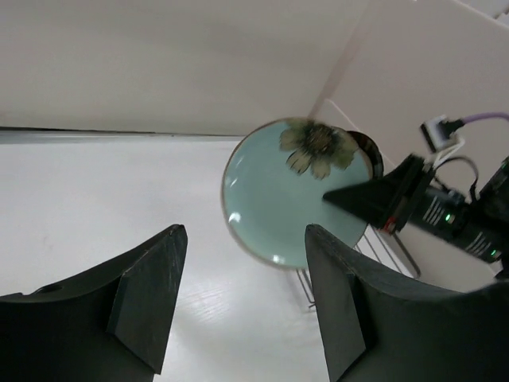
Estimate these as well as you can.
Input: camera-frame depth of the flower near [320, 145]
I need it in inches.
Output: About 16.0 inches.
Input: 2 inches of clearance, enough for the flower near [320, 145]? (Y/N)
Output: N.
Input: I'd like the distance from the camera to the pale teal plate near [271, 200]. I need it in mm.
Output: About 408 millimeters.
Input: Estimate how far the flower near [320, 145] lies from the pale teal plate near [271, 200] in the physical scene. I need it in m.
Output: About 0.097 meters.
